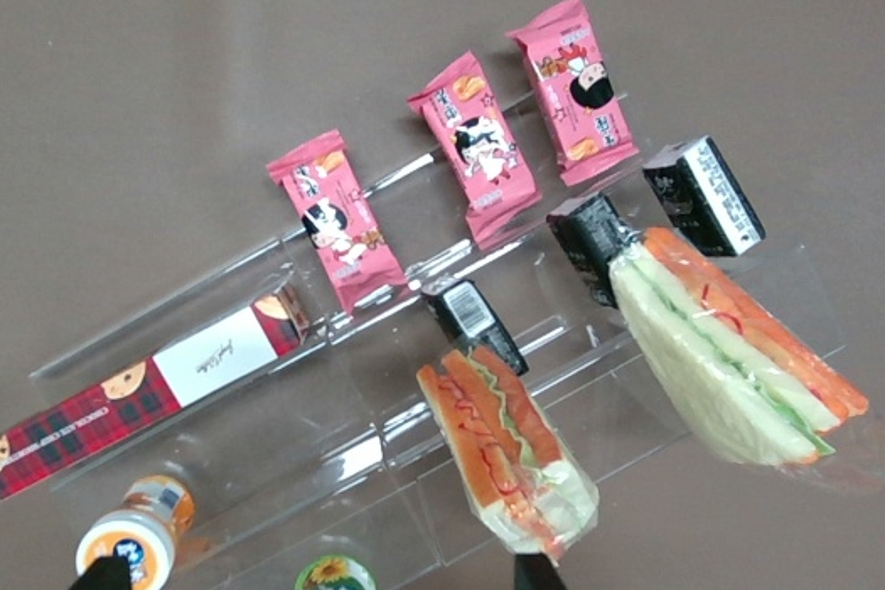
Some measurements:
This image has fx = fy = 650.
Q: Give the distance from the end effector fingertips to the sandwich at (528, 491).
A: The sandwich at (528, 491) is 17.1 centimetres away.
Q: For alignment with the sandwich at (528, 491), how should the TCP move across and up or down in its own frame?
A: Go 8.3 centimetres right and 3.8 centimetres down.
